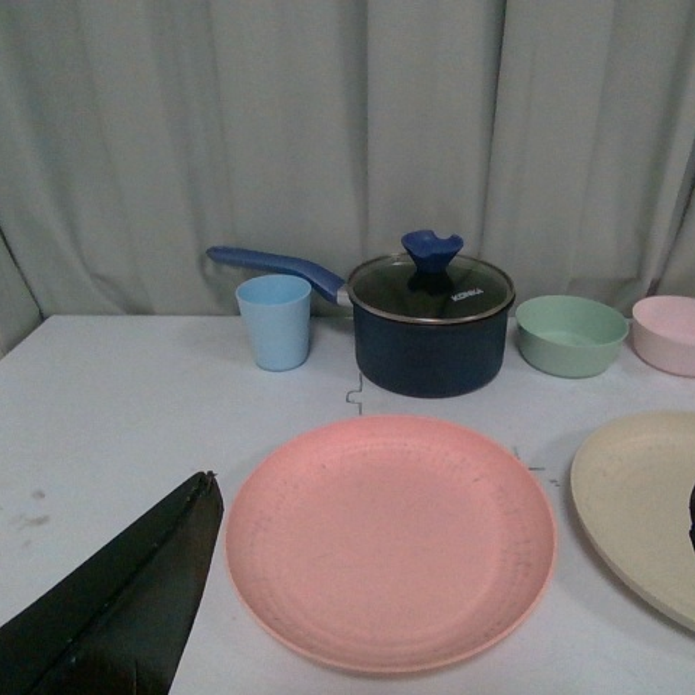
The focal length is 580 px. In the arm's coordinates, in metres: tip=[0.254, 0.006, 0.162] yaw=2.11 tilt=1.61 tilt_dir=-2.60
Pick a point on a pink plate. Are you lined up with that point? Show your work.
Pink plate: at (391, 540)
Going straight down, the gripper lands: below the image
Offset right in the image ≈ -0.002 m
Offset up in the image ≈ 0.227 m
Image right, in the arm's axes = (cos(yaw), sin(yaw)) = (cos(2.11), sin(2.11)) = (-0.513, 0.858)
Image up, in the arm's axes = (-sin(yaw), cos(yaw)) = (-0.858, -0.513)
Move = offset right × image right + offset up × image up = -0.002 × (-0.513, 0.858) + 0.227 × (-0.858, -0.513) = (-0.194, -0.118) m
Goal = tip + move = (0.254, 0.006) + (-0.194, -0.118) = (0.060, -0.112) m
Length of the move = √((-0.194)² + (-0.118)²) = 0.227 m
Lined up (within 0.02 m)? 0.227 ≥ 0.02, so no
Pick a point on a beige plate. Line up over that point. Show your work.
Beige plate: at (652, 500)
Going straight down, the gripper lands: below the image
Offset right in the image ≈ 0.199 m
Offset up in the image ≈ 0.261 m
Image right, in the arm's axes = (cos(yaw), sin(yaw)) = (cos(2.11), sin(2.11)) = (-0.513, 0.858)
Image up, in the arm's axes = (-sin(yaw), cos(yaw)) = (-0.858, -0.513)
Move = offset right × image right + offset up × image up = 0.199 × (-0.513, 0.858) + 0.261 × (-0.858, -0.513) = (-0.326, 0.037) m
Goal = tip + move = (0.254, 0.006) + (-0.326, 0.037) = (-0.072, 0.043) m
Length of the move = √((-0.326)² + 0.037²) = 0.328 m
Lined up to begin with (within 0.02 m)? 0.328 ≥ 0.02, so no
